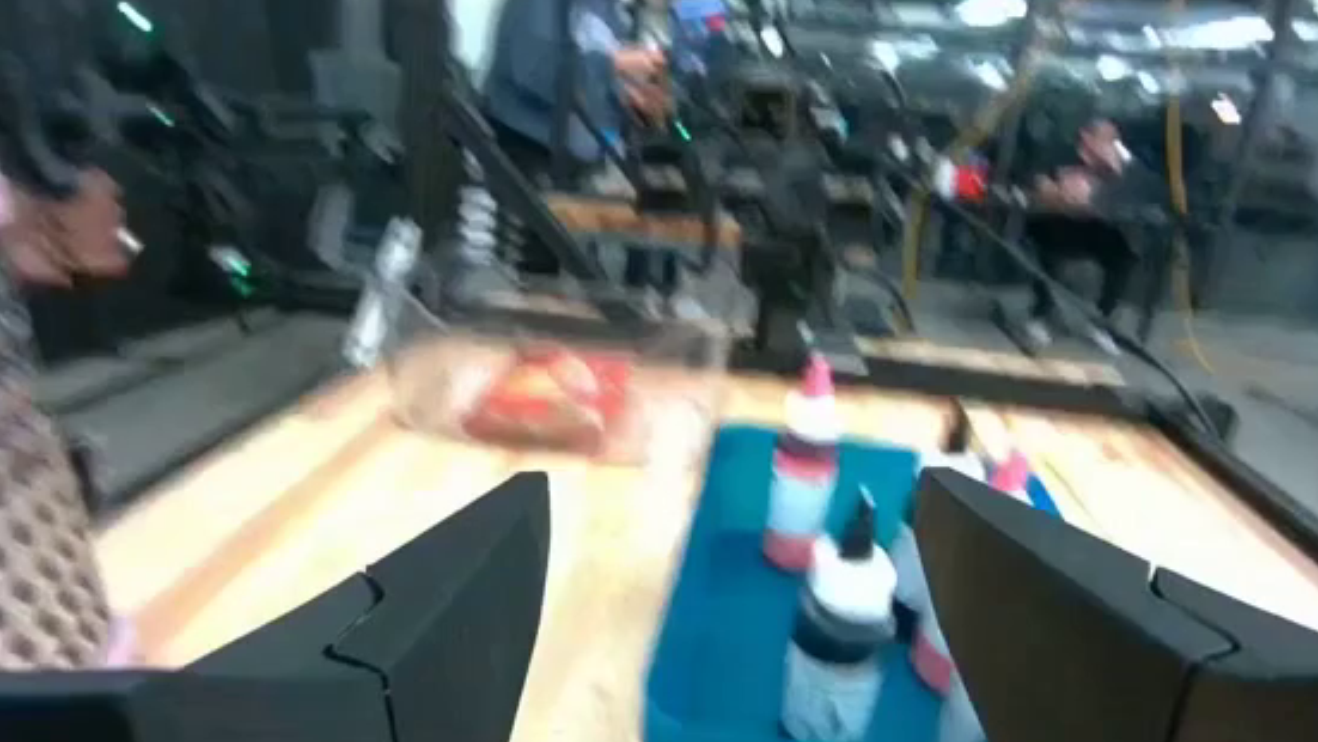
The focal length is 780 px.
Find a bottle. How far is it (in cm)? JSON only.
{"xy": [843, 628], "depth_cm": 26.9}
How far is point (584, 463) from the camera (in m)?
0.55
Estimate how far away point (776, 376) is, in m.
0.76
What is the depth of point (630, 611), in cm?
39.1
